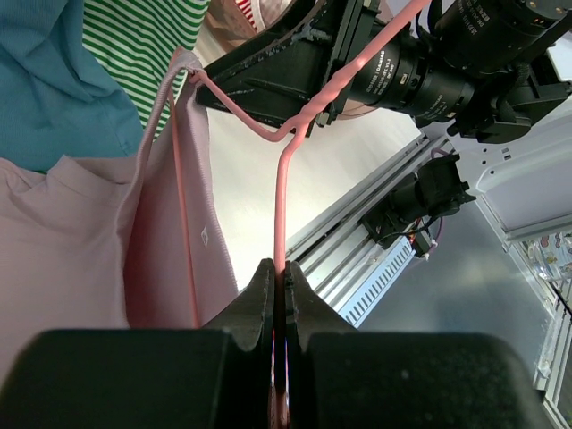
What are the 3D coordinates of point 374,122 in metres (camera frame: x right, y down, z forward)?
(0.177, -0.193, 0.709)

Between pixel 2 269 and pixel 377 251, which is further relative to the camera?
pixel 377 251

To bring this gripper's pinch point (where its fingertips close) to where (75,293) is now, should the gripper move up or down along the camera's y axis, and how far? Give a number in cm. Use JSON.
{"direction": "down", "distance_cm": 5.6}

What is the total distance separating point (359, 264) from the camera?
562 mm

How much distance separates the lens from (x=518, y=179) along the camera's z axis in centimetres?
77.6

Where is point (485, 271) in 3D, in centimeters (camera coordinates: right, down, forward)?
(42.9, 11.6, 74.6)

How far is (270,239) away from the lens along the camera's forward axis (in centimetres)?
49.2

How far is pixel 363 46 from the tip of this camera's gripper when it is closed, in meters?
0.15

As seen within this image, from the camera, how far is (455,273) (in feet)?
2.25

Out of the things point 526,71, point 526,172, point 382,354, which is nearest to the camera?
point 382,354

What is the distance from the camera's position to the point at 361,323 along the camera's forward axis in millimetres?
526

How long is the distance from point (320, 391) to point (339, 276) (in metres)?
0.51

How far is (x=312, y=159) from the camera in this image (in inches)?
23.04

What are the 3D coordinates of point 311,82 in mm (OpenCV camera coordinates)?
(16, -90, 232)

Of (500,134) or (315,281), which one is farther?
(315,281)

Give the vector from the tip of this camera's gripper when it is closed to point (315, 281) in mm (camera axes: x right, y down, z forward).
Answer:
(42, 74, 359)

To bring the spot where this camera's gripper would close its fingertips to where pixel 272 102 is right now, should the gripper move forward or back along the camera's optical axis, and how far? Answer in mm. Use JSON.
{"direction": "forward", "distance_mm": 88}

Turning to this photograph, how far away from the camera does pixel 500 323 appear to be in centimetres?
71.6

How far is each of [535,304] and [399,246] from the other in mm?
456

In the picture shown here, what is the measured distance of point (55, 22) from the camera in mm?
316

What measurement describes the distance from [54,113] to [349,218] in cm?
43.2

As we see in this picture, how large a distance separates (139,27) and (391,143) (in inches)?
20.18

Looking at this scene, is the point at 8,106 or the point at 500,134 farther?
the point at 8,106

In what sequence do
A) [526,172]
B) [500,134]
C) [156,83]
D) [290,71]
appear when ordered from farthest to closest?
[526,172]
[156,83]
[500,134]
[290,71]

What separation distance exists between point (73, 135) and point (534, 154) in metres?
0.58

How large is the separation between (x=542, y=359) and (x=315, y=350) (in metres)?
0.95

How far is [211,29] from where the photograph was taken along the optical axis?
0.54 m
